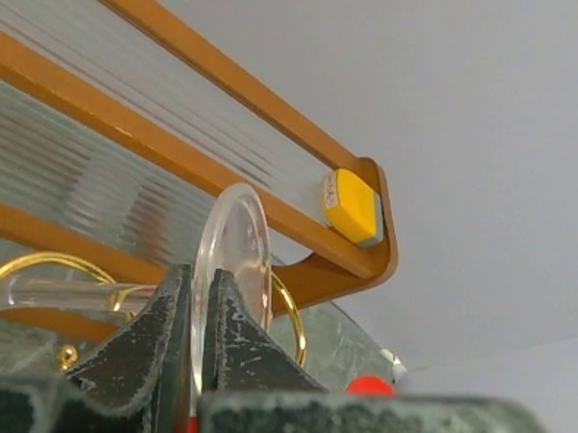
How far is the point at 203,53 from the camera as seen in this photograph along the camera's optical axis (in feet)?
1.149

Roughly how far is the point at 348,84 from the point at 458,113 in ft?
0.413

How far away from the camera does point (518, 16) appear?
558 millimetres

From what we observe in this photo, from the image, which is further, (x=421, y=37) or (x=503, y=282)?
(x=503, y=282)

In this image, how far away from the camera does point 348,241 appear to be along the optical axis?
417 millimetres

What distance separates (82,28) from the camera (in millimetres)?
282

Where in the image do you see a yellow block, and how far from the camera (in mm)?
[357, 206], 410 mm

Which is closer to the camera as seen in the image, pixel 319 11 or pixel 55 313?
pixel 55 313

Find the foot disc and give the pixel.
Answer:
[238, 250]

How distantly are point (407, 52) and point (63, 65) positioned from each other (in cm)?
41.5

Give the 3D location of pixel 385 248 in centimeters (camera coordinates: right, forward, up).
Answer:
(6.9, 42.9, -2.3)

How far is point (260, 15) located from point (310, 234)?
29.3cm

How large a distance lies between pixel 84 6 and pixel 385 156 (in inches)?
18.59

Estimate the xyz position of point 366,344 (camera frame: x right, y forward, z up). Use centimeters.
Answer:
(12.9, 100.0, -21.8)

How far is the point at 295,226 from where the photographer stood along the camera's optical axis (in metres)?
0.362

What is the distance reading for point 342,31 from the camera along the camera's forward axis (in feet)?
1.905

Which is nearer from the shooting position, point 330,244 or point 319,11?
point 330,244

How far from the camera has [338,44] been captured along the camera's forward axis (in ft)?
1.945

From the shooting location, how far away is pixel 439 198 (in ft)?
2.464
